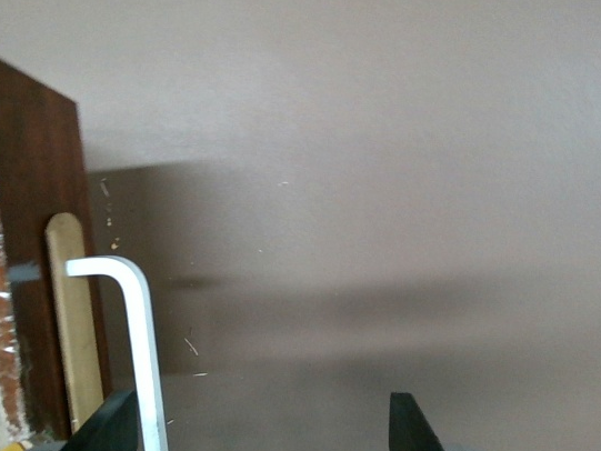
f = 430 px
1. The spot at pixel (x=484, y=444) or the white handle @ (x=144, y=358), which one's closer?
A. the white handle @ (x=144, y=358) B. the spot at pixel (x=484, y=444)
A. the white handle @ (x=144, y=358)
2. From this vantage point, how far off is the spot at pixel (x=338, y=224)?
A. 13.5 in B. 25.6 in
A. 13.5 in
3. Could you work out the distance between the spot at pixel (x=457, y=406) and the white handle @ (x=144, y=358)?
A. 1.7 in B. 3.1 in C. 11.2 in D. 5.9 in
C. 11.2 in
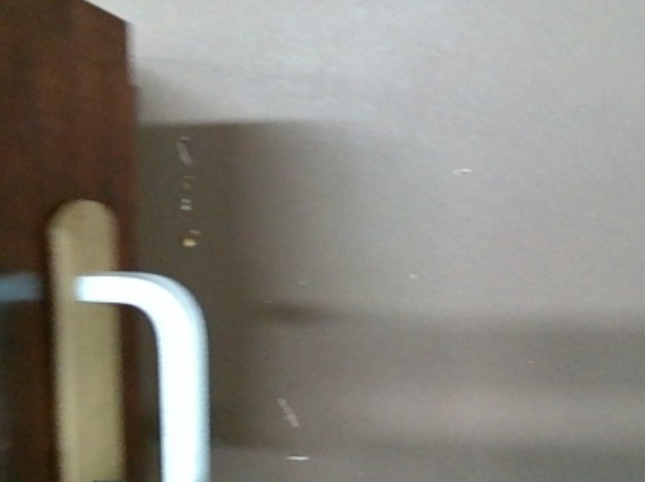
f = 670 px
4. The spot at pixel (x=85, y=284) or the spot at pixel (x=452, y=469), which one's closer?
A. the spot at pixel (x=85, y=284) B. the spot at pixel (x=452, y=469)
A. the spot at pixel (x=85, y=284)
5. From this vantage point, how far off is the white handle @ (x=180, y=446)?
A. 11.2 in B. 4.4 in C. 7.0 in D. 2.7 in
C. 7.0 in
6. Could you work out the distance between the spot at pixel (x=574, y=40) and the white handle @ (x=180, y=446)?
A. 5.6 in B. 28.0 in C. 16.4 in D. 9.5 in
D. 9.5 in
